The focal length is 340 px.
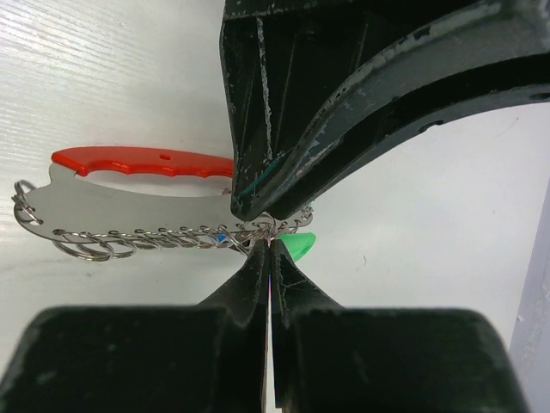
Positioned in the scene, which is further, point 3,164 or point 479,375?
point 3,164

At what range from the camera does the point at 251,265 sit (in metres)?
0.11

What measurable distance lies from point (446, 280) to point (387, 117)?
373mm

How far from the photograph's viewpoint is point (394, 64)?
73 millimetres

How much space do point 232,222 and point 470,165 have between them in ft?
1.17

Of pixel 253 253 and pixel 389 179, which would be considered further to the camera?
pixel 389 179

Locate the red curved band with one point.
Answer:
[143, 161]

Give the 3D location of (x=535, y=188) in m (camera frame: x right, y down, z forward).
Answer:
(0.400, -0.029, 0.509)

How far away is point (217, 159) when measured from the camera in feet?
0.76

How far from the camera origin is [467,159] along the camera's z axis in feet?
1.31

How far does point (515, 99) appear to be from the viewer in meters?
0.10

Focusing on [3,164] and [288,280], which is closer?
[288,280]

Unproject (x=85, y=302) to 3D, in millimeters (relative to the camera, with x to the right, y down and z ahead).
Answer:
(-118, 59, 206)

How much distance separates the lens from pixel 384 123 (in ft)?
0.38

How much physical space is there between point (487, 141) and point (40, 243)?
0.47 meters

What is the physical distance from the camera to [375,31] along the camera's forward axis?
81 millimetres

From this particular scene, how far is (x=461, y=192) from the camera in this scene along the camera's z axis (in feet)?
1.33

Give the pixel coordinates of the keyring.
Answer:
[129, 206]

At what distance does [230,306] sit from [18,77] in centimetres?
18.1
